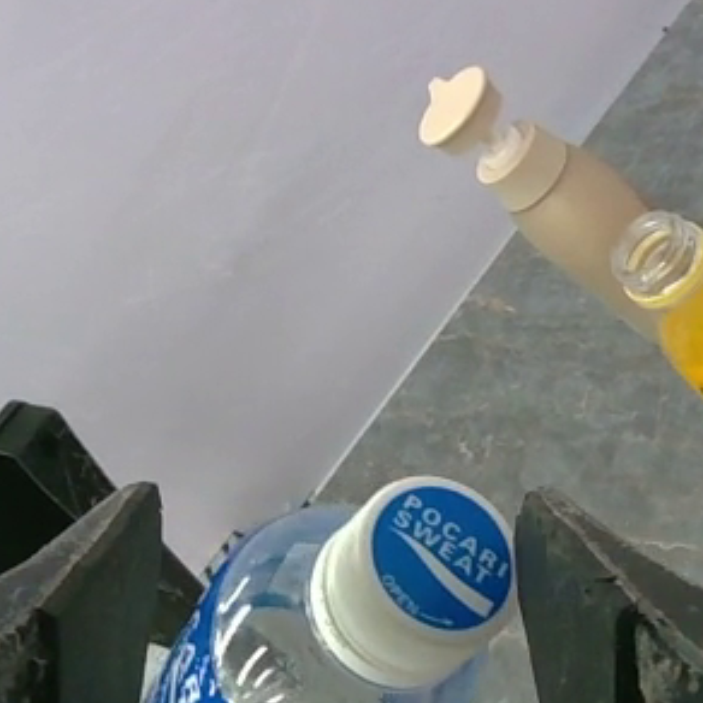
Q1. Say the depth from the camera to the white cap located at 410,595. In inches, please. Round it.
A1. The white cap located at 410,595 sits about 6 in away.

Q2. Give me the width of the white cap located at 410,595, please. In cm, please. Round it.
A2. I'd estimate 4 cm.

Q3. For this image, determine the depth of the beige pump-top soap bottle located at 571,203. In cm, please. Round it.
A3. 50 cm.

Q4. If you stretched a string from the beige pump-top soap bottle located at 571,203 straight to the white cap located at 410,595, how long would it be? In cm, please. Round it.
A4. Best guess: 40 cm.

